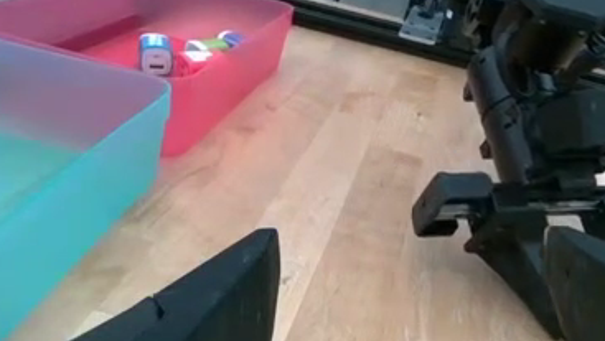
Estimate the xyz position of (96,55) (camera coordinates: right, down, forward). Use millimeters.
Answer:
(-201, -115, 549)

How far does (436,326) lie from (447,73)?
0.437 meters

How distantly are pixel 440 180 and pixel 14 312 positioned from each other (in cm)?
22.9

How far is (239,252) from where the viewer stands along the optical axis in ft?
0.313

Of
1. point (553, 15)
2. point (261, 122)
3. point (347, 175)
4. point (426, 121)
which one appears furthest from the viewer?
point (426, 121)

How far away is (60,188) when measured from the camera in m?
0.278

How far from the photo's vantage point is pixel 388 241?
0.361m

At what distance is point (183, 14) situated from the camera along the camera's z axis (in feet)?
2.028

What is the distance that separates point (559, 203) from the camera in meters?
0.320

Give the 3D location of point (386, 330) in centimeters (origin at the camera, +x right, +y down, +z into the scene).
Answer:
(4.7, 8.8, 29.4)

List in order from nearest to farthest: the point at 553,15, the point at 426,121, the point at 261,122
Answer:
the point at 553,15, the point at 261,122, the point at 426,121

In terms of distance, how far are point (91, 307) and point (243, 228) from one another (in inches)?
4.04

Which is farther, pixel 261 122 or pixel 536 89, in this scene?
pixel 261 122

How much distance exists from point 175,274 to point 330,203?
0.125 m

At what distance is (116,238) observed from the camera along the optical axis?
0.332 metres

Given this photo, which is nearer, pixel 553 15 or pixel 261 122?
pixel 553 15

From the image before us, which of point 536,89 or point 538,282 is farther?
point 536,89

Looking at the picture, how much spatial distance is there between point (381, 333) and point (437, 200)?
82 mm

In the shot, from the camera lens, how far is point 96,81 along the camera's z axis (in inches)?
14.79

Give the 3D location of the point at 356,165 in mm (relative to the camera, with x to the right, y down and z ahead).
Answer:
(46, -4, 440)

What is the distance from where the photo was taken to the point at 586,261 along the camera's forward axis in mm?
86

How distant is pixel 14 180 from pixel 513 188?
31.8cm

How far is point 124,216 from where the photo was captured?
0.349m
